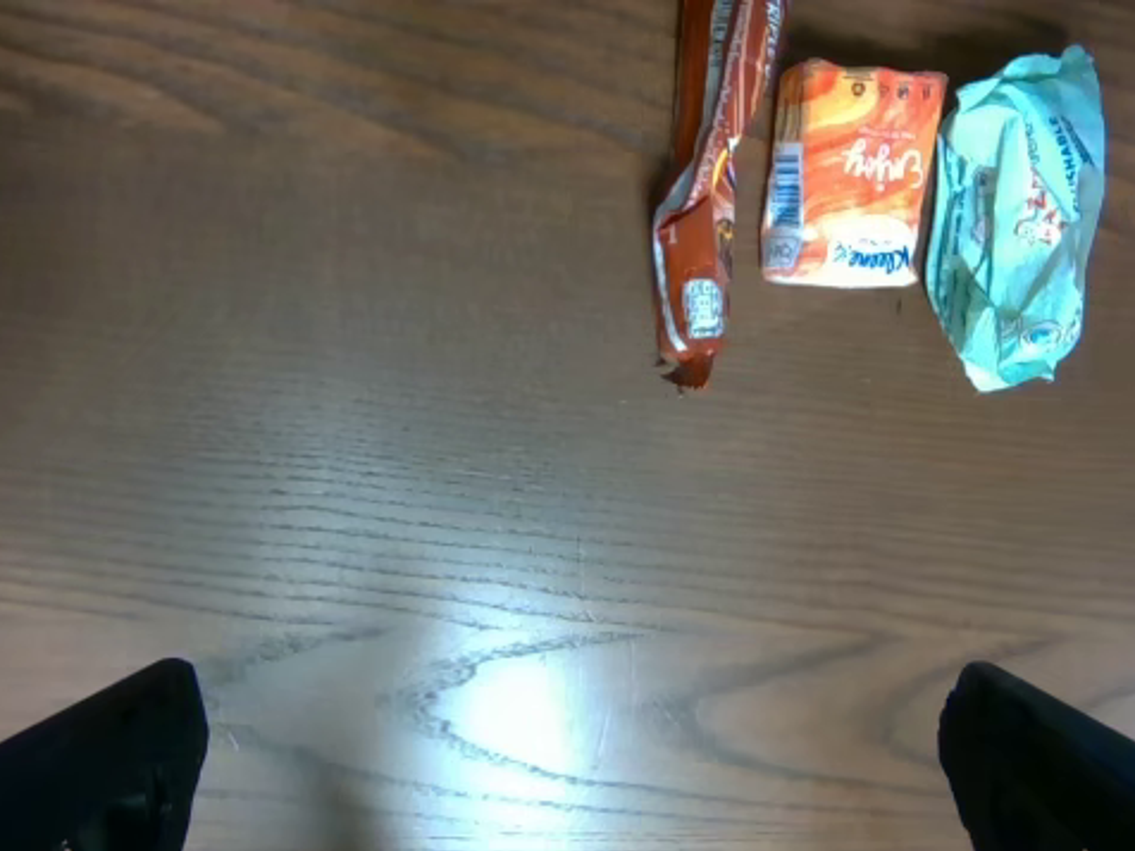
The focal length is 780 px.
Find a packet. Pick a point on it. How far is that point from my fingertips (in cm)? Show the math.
Where the fingertips would meet: at (564, 704), depth ≈ 9.5 cm
Packet: at (859, 115), depth ≈ 25.6 cm
Forward = object depth − fingertip depth = 25.6 − 9.5 = 16.1 cm
Right of the fingertips ≈ 9.7 cm
Down from the fingertips ≈ -13.9 cm
Total distance = √(forward² + right² + down²) = √(16.1² + 9.7² + (-13.9)²) = 23.4 cm
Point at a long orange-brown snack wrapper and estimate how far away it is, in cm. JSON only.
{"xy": [742, 56], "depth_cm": 24.2}
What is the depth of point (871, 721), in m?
0.351
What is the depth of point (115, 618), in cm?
29.4
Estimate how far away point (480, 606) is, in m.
0.313
